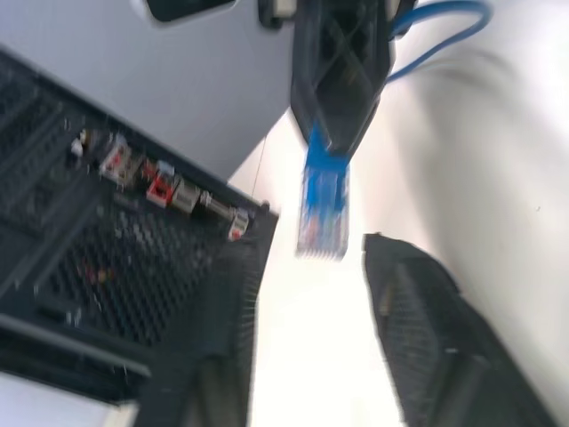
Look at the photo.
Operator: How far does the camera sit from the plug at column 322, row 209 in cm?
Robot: 8.4 centimeters
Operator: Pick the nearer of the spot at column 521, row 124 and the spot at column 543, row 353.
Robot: the spot at column 543, row 353
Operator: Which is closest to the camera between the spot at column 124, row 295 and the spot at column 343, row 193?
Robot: the spot at column 343, row 193
